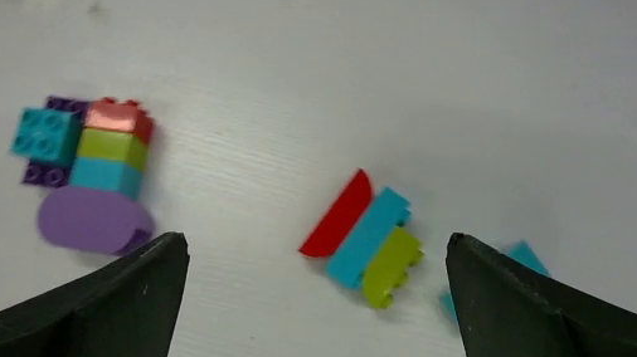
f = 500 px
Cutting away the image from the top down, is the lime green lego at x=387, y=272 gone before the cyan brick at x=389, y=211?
No
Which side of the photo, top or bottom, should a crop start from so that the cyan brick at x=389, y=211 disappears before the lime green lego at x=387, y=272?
Top
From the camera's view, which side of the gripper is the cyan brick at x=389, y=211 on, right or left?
Right
